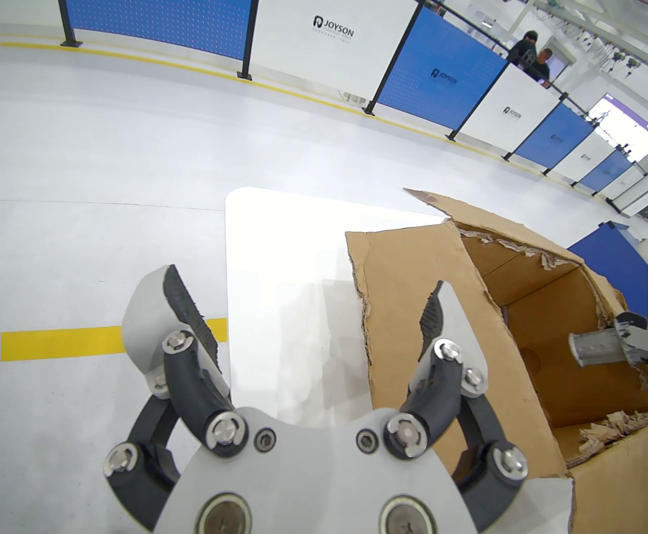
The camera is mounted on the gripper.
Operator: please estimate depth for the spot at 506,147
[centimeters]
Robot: 384.5
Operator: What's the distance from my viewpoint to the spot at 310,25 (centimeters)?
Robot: 197.1
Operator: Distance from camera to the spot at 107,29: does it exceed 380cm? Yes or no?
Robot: No.
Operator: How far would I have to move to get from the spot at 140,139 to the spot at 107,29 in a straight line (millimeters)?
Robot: 1347
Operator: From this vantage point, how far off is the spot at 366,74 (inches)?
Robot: 95.6
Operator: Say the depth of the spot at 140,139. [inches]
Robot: 51.7
